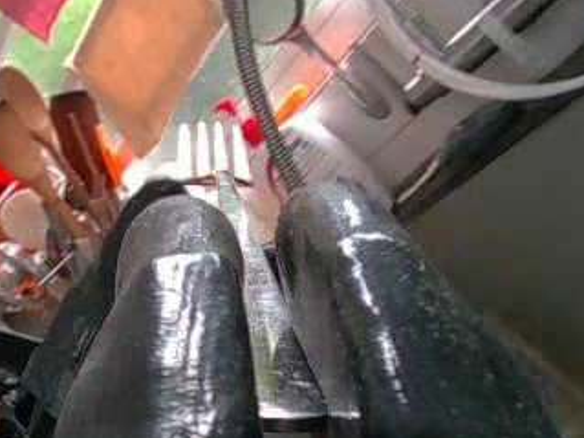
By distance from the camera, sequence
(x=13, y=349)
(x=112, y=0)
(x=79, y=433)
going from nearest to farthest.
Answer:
1. (x=79, y=433)
2. (x=13, y=349)
3. (x=112, y=0)

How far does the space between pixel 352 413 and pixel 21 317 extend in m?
0.78

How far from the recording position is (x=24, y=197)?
80.1cm

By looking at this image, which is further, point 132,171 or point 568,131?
point 132,171

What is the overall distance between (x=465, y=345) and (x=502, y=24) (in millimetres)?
486

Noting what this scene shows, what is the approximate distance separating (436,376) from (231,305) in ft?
0.06

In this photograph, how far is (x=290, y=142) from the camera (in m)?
0.68

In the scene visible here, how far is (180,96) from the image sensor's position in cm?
77.0

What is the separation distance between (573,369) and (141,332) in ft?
2.07

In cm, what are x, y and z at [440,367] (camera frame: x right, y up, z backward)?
(1.2, -1.2, -6.3)

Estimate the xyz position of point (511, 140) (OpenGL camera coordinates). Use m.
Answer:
(0.157, 0.057, -0.567)

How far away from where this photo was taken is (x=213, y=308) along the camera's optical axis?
6.6 centimetres

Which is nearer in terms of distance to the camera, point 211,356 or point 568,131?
point 211,356

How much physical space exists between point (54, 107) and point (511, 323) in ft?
1.73

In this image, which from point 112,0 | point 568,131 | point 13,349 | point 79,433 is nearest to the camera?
point 79,433

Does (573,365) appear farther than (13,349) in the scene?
Yes

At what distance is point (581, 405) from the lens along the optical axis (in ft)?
2.04

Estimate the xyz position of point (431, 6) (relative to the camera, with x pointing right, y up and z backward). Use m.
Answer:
(0.104, 0.164, -0.596)

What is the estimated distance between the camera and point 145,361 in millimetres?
60

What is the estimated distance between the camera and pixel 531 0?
1.699 ft

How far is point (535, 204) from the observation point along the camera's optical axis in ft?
1.90

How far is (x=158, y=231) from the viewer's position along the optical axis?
0.08 m
